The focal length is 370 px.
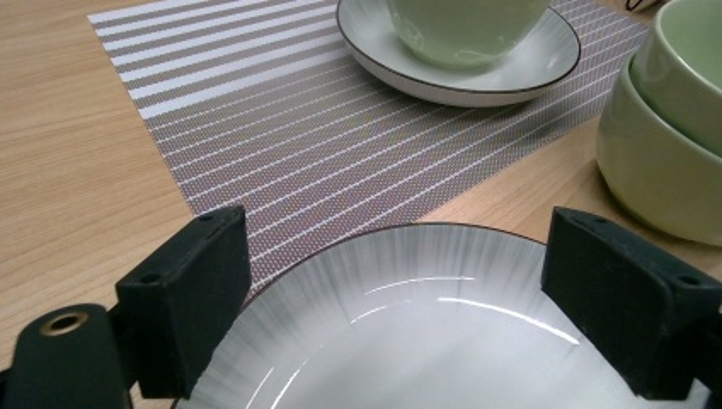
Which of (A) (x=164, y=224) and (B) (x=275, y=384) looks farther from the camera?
(A) (x=164, y=224)

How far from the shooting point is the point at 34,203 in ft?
0.609

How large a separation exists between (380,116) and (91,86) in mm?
195

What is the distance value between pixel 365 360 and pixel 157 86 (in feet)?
0.743

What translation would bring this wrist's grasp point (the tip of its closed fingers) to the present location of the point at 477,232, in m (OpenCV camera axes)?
(0.037, 0.003, 0.035)

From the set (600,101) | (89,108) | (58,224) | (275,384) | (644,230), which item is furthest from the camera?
(600,101)

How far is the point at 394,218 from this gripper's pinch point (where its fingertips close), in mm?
83

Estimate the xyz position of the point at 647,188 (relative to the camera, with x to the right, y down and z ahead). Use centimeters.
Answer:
(14.2, -0.9, 18.2)

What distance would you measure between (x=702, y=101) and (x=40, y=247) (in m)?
0.293

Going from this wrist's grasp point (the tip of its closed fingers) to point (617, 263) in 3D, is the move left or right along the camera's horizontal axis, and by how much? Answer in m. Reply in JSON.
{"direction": "right", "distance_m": 0.041}

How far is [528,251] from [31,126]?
280mm

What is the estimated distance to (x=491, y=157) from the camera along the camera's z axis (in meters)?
0.232

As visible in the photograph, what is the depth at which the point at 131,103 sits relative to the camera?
237mm

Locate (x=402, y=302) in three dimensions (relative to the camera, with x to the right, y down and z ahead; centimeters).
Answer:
(1.7, 4.0, 15.2)

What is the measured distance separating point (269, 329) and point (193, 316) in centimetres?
5.8

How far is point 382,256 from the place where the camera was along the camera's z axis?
146 mm

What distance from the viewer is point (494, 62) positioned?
0.932ft

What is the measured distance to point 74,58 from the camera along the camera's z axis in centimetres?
26.2

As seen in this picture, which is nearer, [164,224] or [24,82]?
[164,224]

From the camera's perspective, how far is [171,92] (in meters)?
0.246

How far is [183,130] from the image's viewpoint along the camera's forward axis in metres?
0.226

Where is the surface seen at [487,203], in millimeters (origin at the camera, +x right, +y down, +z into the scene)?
(71, -1, 208)

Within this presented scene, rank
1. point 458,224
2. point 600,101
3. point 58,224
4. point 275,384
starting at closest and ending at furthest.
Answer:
point 275,384 → point 458,224 → point 58,224 → point 600,101

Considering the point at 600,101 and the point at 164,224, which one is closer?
the point at 164,224

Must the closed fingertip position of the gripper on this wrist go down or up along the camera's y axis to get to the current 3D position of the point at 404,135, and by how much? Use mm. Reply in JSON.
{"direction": "up", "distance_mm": 53}

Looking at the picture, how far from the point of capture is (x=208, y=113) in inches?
9.32

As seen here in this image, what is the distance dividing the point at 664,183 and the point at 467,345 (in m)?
0.123
